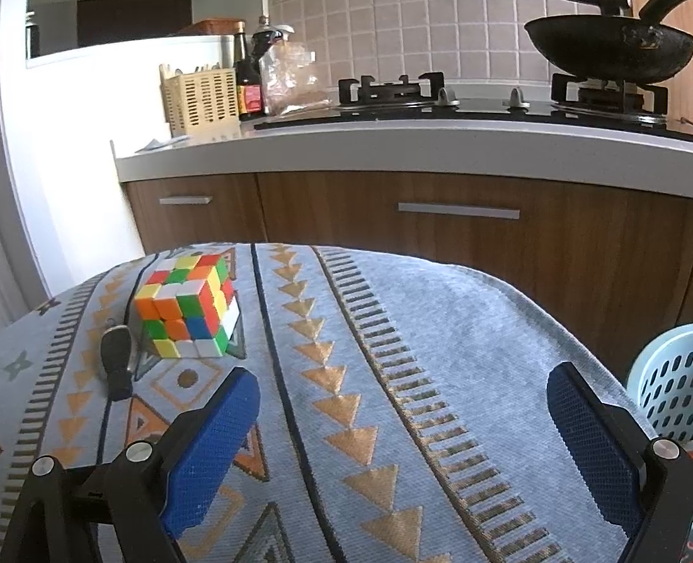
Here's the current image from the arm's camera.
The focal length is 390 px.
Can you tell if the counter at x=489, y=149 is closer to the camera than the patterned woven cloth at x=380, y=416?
no
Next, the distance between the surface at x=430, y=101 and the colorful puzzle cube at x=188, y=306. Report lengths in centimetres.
Looks like 59.7 centimetres.
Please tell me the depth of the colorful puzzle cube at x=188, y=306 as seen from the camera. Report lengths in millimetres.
Roughly 242 millimetres from the viewpoint.
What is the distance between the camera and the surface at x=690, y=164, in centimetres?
It's about 25.9 centimetres away.
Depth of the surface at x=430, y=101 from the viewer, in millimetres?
It's about 652 millimetres away.
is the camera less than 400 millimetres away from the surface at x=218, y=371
yes
